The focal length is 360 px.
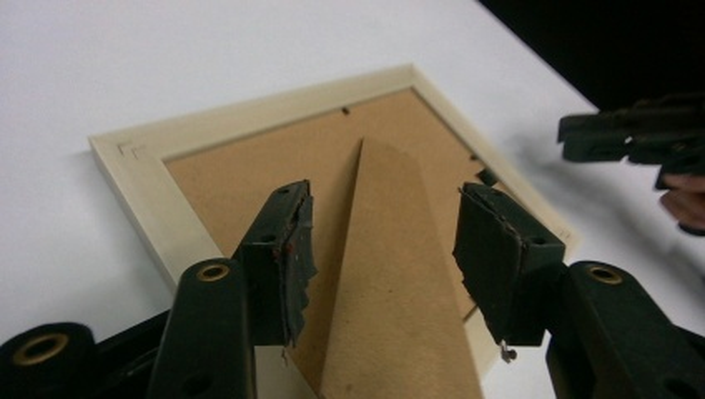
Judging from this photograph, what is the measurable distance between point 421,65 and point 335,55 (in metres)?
0.097

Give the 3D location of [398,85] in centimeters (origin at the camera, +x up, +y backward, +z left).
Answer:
(9.2, -29.0, -3.7)

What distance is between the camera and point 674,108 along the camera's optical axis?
271 mm

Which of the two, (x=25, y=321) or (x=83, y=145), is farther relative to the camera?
(x=83, y=145)

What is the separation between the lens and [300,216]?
0.299 feet

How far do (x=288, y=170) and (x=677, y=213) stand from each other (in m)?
0.319

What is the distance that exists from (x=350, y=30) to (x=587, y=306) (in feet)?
1.126

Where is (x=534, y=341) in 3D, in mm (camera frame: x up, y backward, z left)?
(-31, -79, -40)

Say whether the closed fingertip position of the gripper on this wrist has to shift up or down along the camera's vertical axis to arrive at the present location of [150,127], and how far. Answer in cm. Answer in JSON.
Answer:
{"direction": "up", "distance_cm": 4.5}

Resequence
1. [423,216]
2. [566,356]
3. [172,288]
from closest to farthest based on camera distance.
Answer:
1. [566,356]
2. [172,288]
3. [423,216]

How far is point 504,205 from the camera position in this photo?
9.0cm

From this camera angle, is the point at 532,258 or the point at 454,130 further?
the point at 454,130

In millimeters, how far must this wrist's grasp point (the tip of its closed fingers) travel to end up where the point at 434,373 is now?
60

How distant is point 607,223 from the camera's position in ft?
1.091

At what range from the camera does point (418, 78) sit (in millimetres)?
305

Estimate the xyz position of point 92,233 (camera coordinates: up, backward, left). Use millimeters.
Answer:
(-15, -165, 120)

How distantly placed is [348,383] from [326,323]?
53 millimetres

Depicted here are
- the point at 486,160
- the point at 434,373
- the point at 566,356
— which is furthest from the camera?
the point at 486,160

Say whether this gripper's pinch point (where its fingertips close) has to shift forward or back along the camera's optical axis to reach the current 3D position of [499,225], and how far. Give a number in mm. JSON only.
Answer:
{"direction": "back", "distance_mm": 30}

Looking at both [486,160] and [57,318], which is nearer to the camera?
[57,318]

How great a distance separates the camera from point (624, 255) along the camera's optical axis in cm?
31.4

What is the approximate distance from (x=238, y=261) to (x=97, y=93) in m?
0.195

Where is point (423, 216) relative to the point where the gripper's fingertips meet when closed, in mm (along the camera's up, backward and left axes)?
(-2, -84, -29)

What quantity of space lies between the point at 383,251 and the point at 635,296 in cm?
11.1

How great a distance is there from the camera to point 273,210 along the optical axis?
0.088 meters

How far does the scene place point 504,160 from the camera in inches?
11.28

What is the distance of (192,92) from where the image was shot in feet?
0.764
